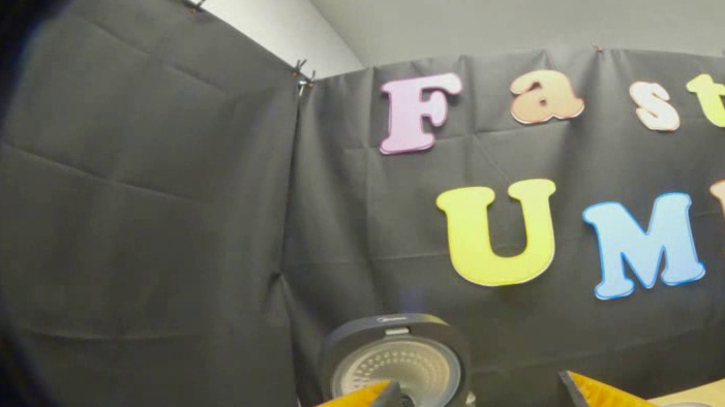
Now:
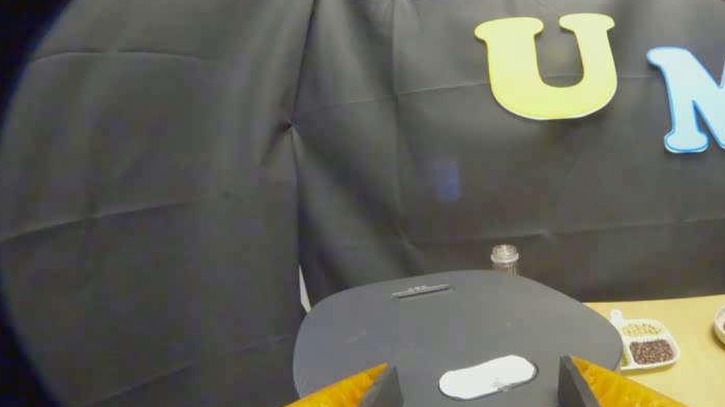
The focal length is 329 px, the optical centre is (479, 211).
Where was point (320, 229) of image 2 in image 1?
[310, 363]
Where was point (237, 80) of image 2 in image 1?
[233, 229]
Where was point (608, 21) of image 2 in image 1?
[550, 186]
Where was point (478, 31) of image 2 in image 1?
[439, 201]
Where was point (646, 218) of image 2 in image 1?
[583, 353]
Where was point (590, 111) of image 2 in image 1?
[532, 276]
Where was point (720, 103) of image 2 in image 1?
[646, 249]
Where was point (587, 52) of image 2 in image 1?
[531, 221]
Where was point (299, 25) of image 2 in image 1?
[282, 172]
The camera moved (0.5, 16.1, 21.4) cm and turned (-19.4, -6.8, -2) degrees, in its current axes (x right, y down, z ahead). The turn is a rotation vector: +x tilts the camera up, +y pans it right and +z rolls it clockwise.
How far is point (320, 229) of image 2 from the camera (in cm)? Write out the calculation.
Same point in image 1: (310, 363)
Lens distortion: too large to triangulate
Depth ≈ 89.3 cm
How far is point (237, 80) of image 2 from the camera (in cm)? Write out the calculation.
Same point in image 1: (233, 229)
Lens distortion: too large to triangulate
Depth ≈ 65.4 cm
